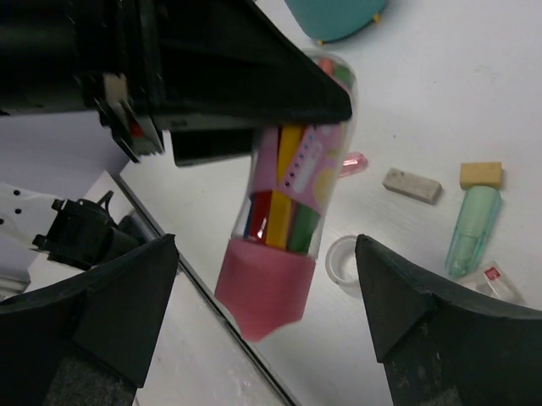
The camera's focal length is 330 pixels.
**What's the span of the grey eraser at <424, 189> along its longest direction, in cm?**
Around 5.6 centimeters.

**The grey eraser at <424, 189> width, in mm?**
Around 23 millimeters.

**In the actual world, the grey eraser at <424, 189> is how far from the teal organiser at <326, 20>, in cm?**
Around 28.6 centimeters.

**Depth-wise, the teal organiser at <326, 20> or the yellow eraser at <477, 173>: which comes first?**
The yellow eraser.

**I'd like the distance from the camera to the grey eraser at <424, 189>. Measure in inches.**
Around 12.7 inches.

